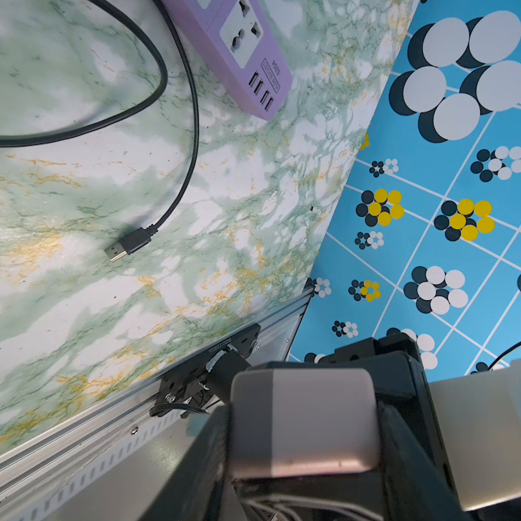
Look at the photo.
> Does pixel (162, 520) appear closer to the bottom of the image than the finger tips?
Yes
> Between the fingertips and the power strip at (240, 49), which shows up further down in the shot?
The fingertips
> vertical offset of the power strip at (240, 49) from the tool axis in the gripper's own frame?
Up 11.0 cm
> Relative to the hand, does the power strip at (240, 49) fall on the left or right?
Left
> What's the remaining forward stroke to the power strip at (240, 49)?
~20.4 cm
